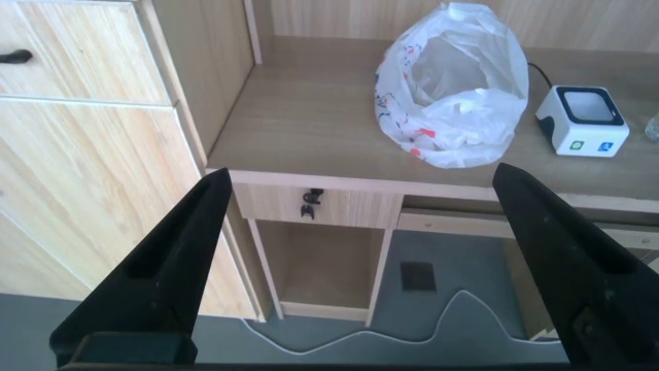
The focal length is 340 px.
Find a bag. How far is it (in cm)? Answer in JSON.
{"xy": [451, 76], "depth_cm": 67.6}
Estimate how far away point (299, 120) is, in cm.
61.9
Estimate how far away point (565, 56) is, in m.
0.78
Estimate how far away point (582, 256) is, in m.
0.08
